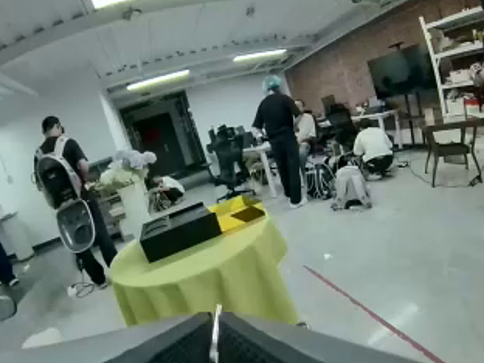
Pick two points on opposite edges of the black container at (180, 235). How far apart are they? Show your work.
Physical size ≈ 25.3 cm
Edge pixels: (140, 244), (215, 214)
Size in the image = √((215 - 140)² + (244 - 214)²) = 81 px
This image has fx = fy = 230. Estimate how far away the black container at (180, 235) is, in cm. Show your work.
Depth = focal length × physical size / size in the image = 230 × 25.3 / 81 = 71.8 cm
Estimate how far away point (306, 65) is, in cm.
518.1
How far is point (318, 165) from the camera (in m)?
2.651
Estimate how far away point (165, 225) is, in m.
0.781
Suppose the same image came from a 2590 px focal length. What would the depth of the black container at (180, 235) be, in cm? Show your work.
Depth = focal length × physical size / size in the image = 2590 × 25.3 / 81 = 809.0 cm
